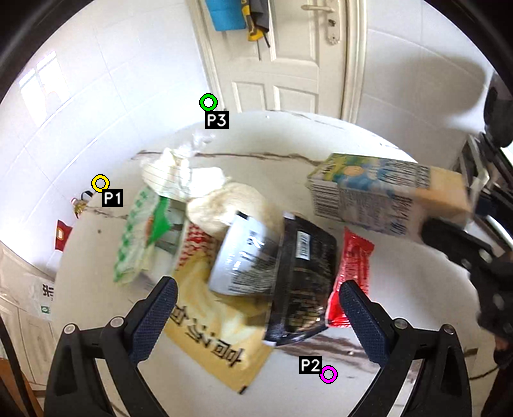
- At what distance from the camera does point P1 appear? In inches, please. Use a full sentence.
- Relative to the camera, point P1 sits at a depth of 39.7 inches.
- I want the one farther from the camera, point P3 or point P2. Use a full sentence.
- Comparing point P3 with point P2, the object at greater depth is point P3.
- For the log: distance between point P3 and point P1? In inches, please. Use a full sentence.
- The estimated distance from point P1 to point P3 is 37.8 inches.
